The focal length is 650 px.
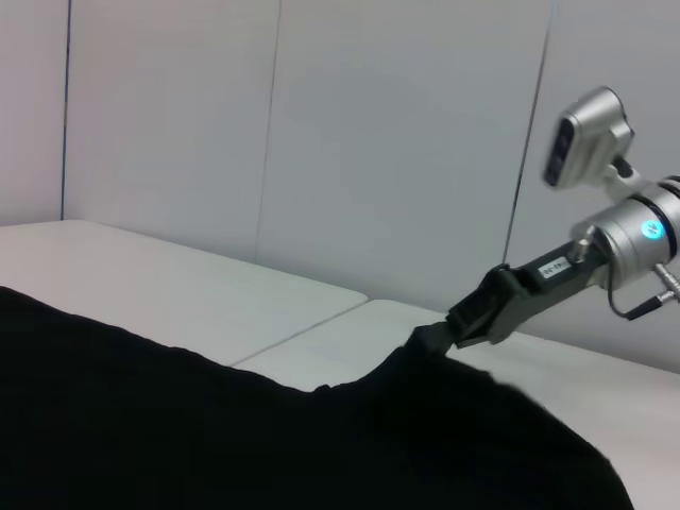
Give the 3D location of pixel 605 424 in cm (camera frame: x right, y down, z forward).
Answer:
(24.8, 15.2, 59.5)

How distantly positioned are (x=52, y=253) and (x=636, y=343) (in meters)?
0.79

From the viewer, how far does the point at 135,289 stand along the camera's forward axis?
807 millimetres

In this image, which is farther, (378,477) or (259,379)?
(259,379)

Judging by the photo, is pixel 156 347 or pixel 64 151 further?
pixel 64 151

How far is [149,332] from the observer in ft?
2.21

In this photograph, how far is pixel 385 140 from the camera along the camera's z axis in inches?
35.49

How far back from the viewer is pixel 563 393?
65.6 centimetres

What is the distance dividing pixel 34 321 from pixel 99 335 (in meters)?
0.07

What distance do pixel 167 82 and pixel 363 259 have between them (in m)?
0.43

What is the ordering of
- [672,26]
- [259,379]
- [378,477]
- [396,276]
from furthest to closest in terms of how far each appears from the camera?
[396,276] > [672,26] > [259,379] > [378,477]

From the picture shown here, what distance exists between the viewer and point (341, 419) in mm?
491

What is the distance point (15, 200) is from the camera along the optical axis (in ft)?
3.47

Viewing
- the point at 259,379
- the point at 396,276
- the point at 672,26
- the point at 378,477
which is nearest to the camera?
the point at 378,477

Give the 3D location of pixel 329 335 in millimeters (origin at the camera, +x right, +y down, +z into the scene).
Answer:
(-3, 88, 739)

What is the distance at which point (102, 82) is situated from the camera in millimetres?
1080

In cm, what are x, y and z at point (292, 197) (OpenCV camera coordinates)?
(-6.1, -9.3, 97.5)

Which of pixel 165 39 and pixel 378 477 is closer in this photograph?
pixel 378 477

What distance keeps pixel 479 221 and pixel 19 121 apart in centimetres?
72.8

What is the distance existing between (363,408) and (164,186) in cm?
68.6

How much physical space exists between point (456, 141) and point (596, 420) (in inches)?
16.05

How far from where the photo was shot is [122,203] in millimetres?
1110

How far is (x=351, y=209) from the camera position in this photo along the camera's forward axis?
3.084 ft
